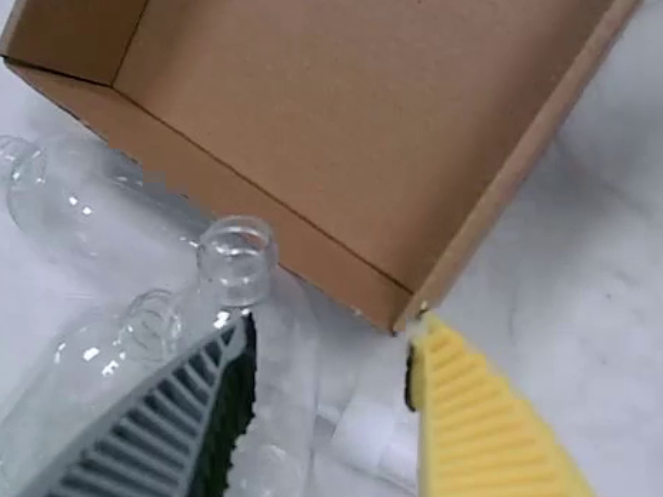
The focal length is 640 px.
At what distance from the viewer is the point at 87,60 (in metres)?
0.22

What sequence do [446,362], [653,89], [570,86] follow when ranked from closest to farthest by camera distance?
[446,362] < [570,86] < [653,89]

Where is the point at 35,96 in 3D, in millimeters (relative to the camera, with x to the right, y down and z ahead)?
(-123, -63, 263)

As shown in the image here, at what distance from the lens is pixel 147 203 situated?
0.816 feet

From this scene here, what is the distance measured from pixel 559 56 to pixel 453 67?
0.03m

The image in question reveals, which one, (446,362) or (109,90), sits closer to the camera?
(446,362)

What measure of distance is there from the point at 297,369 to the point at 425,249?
2.48 inches

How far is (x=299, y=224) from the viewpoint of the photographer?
0.21 m

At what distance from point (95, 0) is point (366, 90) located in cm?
9.4

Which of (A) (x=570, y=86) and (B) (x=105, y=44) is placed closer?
(A) (x=570, y=86)

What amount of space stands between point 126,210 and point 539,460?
0.20 metres

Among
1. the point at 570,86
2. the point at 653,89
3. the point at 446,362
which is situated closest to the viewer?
the point at 446,362

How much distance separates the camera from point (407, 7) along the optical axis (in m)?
0.21

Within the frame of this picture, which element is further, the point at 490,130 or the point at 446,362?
the point at 490,130

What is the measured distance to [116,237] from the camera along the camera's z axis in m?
0.25

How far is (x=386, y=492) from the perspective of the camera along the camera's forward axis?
0.22 meters

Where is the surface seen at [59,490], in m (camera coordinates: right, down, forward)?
(-0.036, 0.032, 0.085)

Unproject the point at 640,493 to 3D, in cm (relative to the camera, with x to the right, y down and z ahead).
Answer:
(9.5, 7.5, 20.3)

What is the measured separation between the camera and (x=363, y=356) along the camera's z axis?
0.736 ft

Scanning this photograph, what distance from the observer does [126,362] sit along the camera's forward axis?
0.828 feet

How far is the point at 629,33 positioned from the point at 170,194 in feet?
0.54

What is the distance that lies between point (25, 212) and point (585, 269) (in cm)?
21.7

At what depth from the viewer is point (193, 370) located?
0.373 ft
